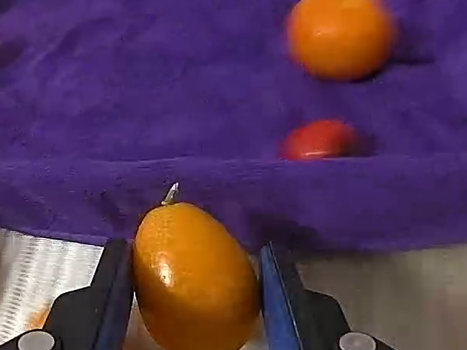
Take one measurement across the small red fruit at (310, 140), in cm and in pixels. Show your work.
Actual size ≈ 2.4 cm
Endpoints: (284, 143), (356, 135)
Size in the image = √((356 − 284)² + (143 − 135)²) = 72 px
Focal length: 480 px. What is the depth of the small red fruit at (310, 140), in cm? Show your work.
Depth = focal length × actual size ÷ size in the image = 480 × 2.4 ÷ 72 = 16.0 cm
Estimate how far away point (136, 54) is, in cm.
23.8
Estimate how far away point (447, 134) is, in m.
0.152
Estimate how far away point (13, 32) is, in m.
0.294
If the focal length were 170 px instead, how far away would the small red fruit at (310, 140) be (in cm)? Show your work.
Depth = focal length × actual size ÷ size in the image = 170 × 2.4 ÷ 72 = 5.7 cm
